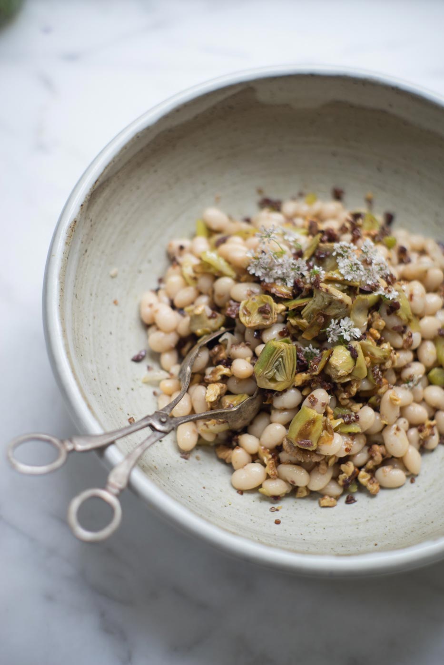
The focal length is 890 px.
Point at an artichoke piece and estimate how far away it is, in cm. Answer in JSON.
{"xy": [324, 308], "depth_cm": 45.4}
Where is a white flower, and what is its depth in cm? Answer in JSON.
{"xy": [277, 267], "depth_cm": 46.5}
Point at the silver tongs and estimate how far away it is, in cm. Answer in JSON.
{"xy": [131, 459], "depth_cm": 40.4}
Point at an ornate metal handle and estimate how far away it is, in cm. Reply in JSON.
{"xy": [108, 494], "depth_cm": 39.3}
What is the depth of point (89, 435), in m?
0.413
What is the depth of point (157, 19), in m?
0.603
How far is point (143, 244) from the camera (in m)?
0.520
